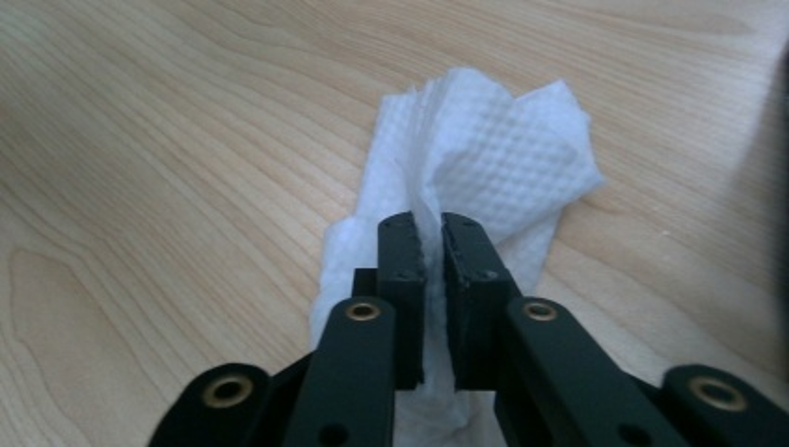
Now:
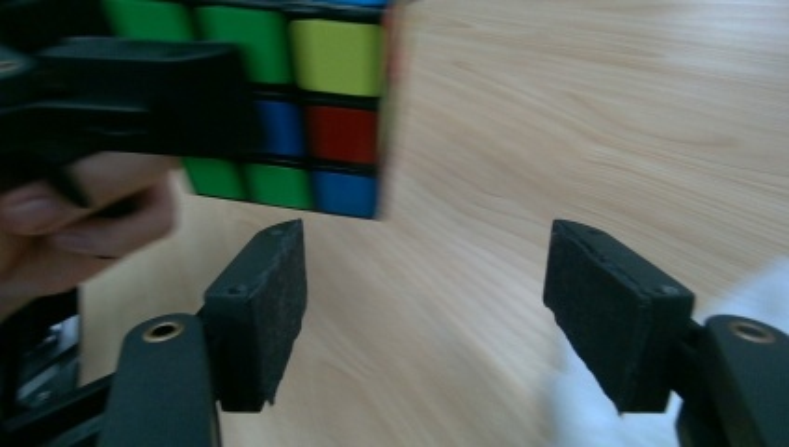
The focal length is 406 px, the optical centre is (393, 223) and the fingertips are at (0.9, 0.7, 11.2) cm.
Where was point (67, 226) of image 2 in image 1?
out of view
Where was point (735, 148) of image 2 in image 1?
out of view
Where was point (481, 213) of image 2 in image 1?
[251, 47]
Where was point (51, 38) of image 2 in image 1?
out of view
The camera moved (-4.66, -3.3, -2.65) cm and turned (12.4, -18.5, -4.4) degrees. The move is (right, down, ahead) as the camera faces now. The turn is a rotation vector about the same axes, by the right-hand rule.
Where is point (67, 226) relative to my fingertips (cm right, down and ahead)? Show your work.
In image 1: out of view, so can't triangulate
Estimated depth ≈ 15.4 cm
Right of the camera = (x − centre x) × depth / focal length = (67 − 393) × 15.4 / 406 = -12.4 cm
Down from the camera = (y − centre y) × depth / focal length = (226 − 223) × 15.4 / 406 = 0.1 cm
From the fingertips = (right, down, depth) − fingertips = (-12.4, 0.1, 15.4) − (0.9, 0.7, 11.2) = (-13.3, -0.6, 4.2) cm
If I closed now, would that point be between the fingertips? no
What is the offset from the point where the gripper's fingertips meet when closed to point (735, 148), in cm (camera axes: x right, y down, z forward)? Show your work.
In image 1: out of view, so can't triangulate
Estimated depth ≈ 19.7 cm
Right of the camera ≈ 16.8 cm
Down from the camera ≈ -3.7 cm
From the fingertips = (right, down, depth) − fingertips = (16.8, -3.7, 19.7) − (0.9, 0.7, 11.2) = (15.9, -4.4, 8.5) cm
If I closed now, would that point be between the fingertips? no
